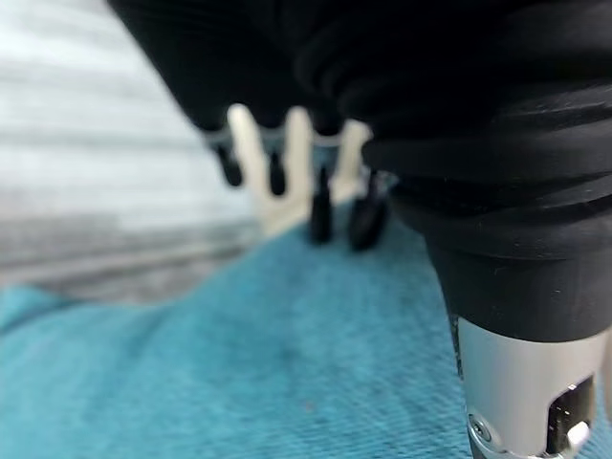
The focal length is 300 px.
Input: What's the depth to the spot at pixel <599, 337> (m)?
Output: around 0.065 m
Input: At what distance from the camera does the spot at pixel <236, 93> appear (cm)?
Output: around 9.5 cm
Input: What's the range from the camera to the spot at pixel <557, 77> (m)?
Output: around 0.046 m
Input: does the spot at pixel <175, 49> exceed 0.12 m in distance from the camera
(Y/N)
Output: N
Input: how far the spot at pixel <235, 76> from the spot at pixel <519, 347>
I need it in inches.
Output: around 4.0 in
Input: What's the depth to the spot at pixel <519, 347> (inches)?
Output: around 2.6 in
